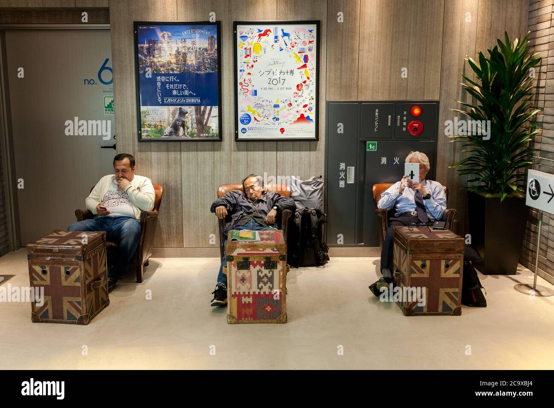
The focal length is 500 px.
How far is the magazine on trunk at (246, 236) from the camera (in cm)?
392.4
